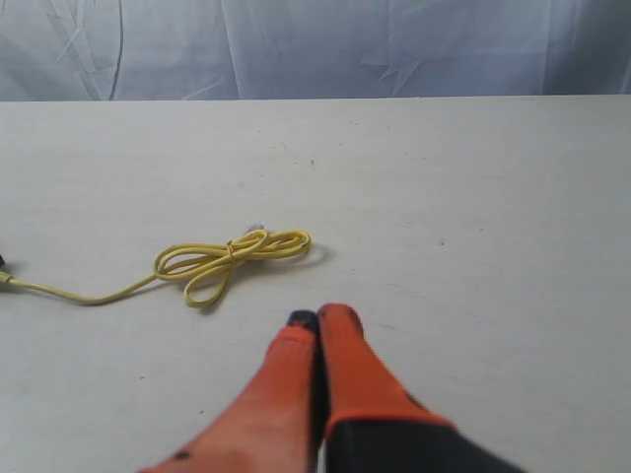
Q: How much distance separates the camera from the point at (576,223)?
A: I'd say 41.8 centimeters.
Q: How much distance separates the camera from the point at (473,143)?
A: I'd say 54.3 centimeters.
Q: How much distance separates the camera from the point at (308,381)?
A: I'd say 8.4 centimeters.
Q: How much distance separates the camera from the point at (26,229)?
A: I'd say 46.0 centimeters.
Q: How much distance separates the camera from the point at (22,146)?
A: I'd say 60.8 centimeters.
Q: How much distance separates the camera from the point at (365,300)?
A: I'd say 36.0 centimeters.
